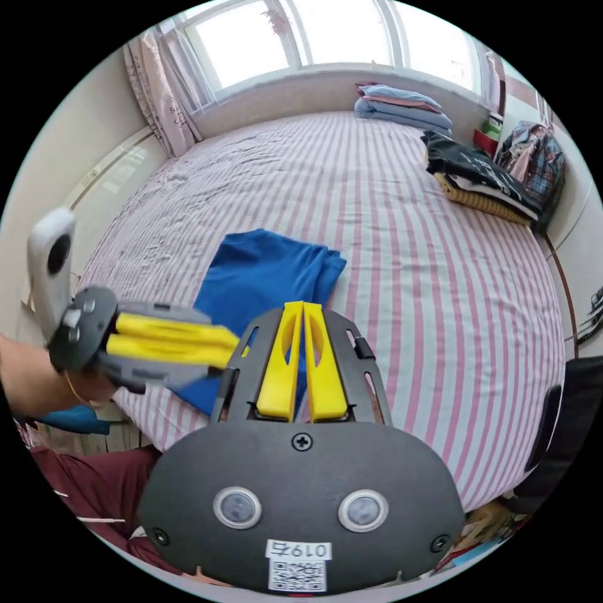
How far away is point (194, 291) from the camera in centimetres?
38.4

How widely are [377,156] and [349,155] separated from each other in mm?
109

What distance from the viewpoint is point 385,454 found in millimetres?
39

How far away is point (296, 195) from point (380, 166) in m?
0.321

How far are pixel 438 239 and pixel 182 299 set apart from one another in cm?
63.0

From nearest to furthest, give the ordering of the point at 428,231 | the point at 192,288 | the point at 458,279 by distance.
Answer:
the point at 458,279, the point at 428,231, the point at 192,288

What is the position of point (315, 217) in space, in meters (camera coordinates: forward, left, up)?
(0.401, -0.030, 0.220)

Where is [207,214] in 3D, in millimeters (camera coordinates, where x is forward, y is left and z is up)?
(523, 341, 330)

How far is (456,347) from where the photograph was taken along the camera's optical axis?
0.227 metres

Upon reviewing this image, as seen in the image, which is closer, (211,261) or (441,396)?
(441,396)

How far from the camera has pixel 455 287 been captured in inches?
10.45

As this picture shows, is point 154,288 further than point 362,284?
Yes

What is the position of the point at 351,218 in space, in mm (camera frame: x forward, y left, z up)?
(379, -113, 211)

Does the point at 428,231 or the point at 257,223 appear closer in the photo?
the point at 428,231

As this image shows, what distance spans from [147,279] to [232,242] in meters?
0.407

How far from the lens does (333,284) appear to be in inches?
12.15

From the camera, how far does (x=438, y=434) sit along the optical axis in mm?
182

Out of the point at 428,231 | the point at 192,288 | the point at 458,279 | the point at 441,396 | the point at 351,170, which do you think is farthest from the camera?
the point at 351,170

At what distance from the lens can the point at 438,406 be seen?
0.660 ft

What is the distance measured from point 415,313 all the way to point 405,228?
0.204 meters

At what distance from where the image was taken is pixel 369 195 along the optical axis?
1.325 feet

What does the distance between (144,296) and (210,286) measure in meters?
0.331

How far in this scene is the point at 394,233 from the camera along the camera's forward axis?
340mm
